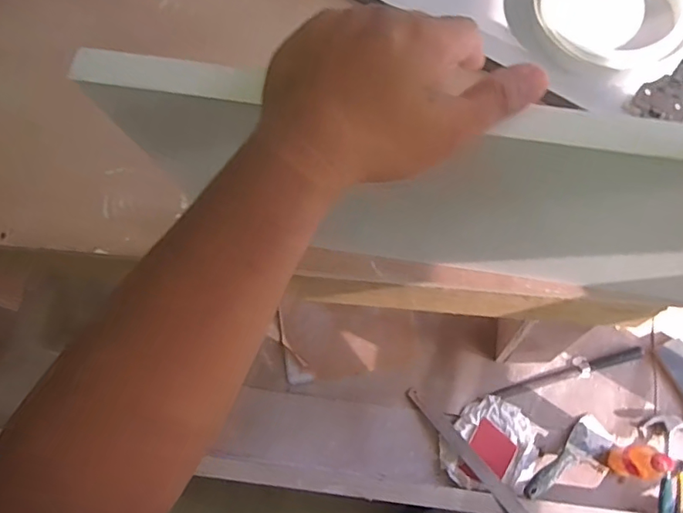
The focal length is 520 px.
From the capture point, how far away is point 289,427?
0.995 m

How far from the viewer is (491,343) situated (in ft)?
3.241

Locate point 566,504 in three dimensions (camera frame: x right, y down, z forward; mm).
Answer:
(403, 444, 858)

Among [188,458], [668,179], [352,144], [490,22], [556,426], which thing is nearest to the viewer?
[352,144]

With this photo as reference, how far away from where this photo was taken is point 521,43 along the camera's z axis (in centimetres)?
58.4

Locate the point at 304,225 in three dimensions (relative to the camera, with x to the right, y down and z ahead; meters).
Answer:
(-0.017, -0.014, 0.261)

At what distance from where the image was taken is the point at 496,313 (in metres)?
0.568

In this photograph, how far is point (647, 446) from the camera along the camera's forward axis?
0.880m

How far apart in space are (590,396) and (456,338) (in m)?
0.278

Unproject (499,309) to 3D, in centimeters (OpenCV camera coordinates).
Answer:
(17.7, 6.0, 55.4)

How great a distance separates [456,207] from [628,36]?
0.960 ft

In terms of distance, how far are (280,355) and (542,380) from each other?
52.0 cm

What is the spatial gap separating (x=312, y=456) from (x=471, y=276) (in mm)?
614

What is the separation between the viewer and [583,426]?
35.93 inches

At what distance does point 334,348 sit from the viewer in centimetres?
104.1

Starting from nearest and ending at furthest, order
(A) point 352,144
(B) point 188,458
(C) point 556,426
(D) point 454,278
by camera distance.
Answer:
(A) point 352,144 → (B) point 188,458 → (D) point 454,278 → (C) point 556,426

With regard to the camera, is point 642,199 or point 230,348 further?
point 642,199

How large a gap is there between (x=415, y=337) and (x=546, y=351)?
264 mm

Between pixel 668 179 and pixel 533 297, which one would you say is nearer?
pixel 668 179

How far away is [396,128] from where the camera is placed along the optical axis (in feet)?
0.834

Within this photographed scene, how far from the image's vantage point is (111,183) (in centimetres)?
60.5

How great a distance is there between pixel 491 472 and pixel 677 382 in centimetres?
39.6

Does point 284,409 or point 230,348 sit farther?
point 284,409
